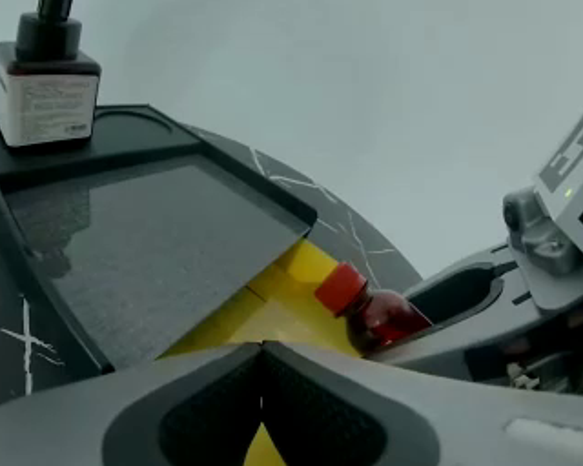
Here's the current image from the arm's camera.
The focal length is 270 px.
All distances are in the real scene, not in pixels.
> How long would a straight line from pixel (409, 151) to pixel (396, 181) be? Tell me briefly.
The 3D distance between pixel (409, 151) and pixel (396, 181) comes to 0.07 meters.
> I need to know if pixel (379, 88) is closer than 0.35 meters to the camera. Answer yes or no.
no
> i need the depth for pixel (409, 151)
Tell me briefly.
Measured from the camera, pixel (409, 151) is 0.55 meters away.
> Q: distance between pixel (379, 88) and pixel (197, 93)? Tell me briefly.
distance from pixel (379, 88) to pixel (197, 93) is roughly 0.38 meters
> How far do you reckon pixel (503, 104) is from pixel (454, 284)? Tell me briefly.
Straight-line distance, pixel (503, 104) to pixel (454, 284): 0.58 meters.
> Where along the depth axis is pixel (396, 181), counting from the camera? Answer in a sentence.
From the look of it, pixel (396, 181) is 0.58 meters from the camera.
> Find the distance between pixel (454, 284) and the camera. Tell me briefly.
Measured from the camera, pixel (454, 284) is 0.18 meters away.
